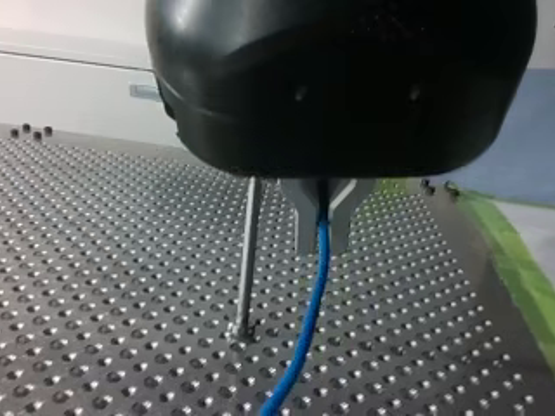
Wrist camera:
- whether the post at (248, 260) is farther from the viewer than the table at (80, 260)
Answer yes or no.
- no
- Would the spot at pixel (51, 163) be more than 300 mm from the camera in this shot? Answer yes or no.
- yes
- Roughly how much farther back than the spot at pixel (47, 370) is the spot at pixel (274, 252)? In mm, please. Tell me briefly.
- Around 167 mm, I think.
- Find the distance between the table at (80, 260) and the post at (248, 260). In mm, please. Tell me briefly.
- Approximately 152 mm.
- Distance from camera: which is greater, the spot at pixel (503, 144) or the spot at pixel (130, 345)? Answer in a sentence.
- It's the spot at pixel (503, 144).
